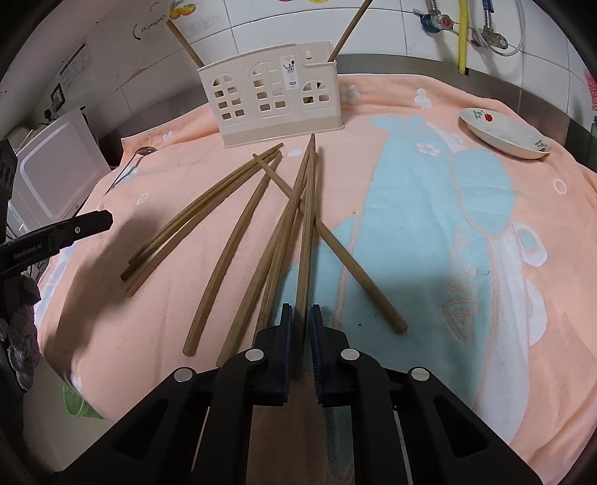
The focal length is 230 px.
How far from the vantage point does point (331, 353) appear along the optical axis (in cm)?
8.3

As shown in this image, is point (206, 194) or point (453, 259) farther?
point (206, 194)

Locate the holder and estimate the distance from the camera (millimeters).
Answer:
(276, 97), 262 millimeters

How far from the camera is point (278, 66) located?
22.5cm

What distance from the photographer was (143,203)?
26.7cm

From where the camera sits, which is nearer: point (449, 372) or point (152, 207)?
point (449, 372)

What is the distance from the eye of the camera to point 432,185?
0.187 m

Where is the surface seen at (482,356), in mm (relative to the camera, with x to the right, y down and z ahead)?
(104, 58, 88)

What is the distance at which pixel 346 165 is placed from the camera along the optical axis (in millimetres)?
229

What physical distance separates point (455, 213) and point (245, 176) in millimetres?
215

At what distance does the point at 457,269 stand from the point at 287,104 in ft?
0.944

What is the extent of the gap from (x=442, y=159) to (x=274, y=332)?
0.264 meters

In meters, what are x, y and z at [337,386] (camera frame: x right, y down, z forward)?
(0.013, 0.045, 0.068)

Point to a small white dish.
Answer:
[504,134]

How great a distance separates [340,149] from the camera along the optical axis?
0.256 metres

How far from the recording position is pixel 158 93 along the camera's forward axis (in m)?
0.365

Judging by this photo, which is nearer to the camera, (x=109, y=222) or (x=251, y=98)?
(x=109, y=222)

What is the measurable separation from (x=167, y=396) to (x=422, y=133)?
0.387 metres

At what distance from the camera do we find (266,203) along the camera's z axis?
20.6 cm
